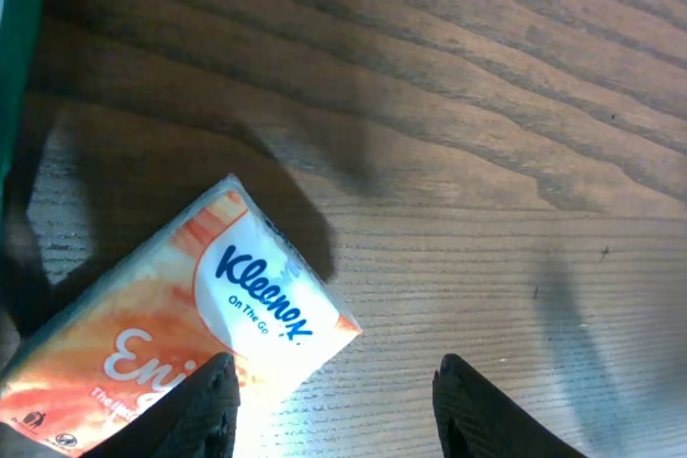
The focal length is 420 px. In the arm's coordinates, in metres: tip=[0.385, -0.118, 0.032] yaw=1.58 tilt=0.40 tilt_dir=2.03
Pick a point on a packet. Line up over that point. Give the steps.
Packet: pixel (215, 291)
Spot straight below the gripper: (316, 354)
Error right in the image ≈ -0.023 m
Error up in the image ≈ 0.020 m
Image right, in the arm's axes = (cos(yaw), sin(yaw)) = (cos(1.58), sin(1.58)) = (-0.009, 1.000)
Image up, in the arm's axes = (-sin(yaw), cos(yaw)) = (-1.000, -0.009)
Move = error right × image right + error up × image up = -0.023 × (-0.009, 1.000) + 0.020 × (-1.000, -0.009) = (-0.020, -0.023) m
Target = tip + move = (0.385, -0.118) + (-0.020, -0.023) = (0.365, -0.141) m
Length of the move = √((-0.020)² + (-0.023)²) = 0.030 m
Already lined up (within 0.02 m)? 0.030 ≥ 0.02, so no
